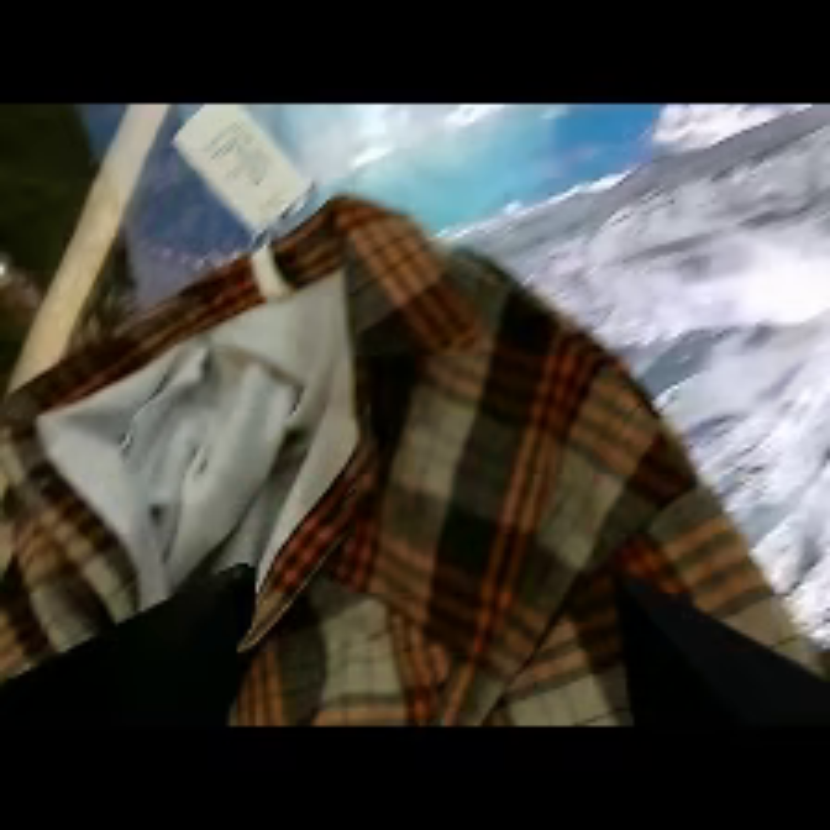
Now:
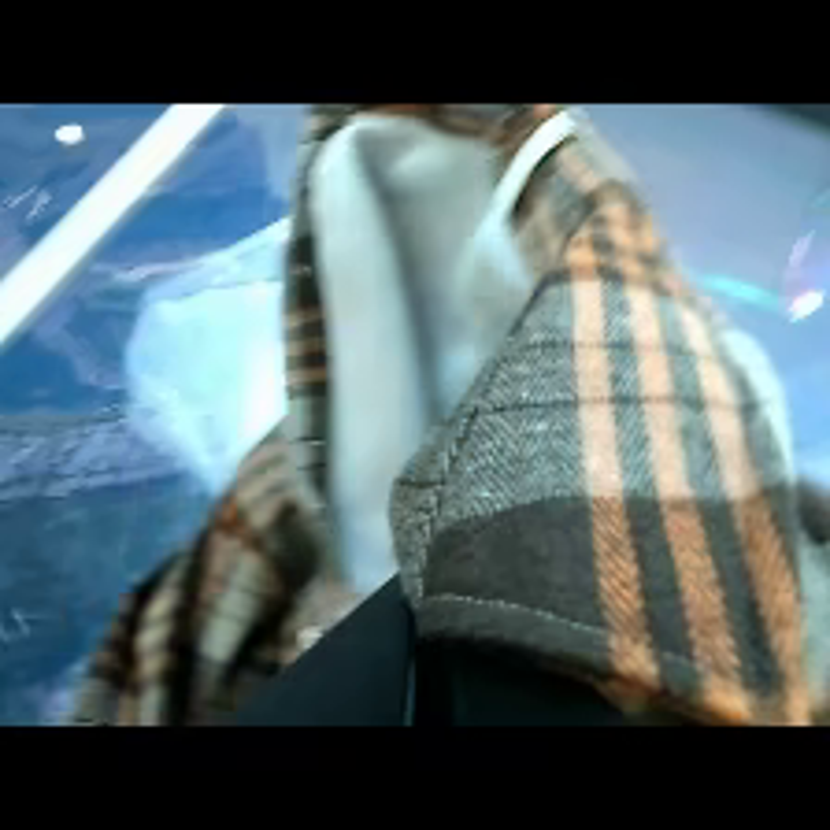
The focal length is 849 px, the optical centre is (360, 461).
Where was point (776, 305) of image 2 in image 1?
out of view
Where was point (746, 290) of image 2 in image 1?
out of view
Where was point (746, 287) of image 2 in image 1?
out of view
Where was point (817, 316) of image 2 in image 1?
out of view
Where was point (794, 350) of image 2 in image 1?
out of view
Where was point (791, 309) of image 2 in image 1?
out of view
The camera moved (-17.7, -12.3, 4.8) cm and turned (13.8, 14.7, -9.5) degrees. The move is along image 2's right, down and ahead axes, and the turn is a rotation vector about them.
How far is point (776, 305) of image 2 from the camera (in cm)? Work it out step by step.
In image 1: out of view, so can't triangulate
Estimated depth ≈ 46.9 cm
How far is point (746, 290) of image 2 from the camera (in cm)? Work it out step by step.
In image 1: out of view, so can't triangulate
Estimated depth ≈ 47.4 cm
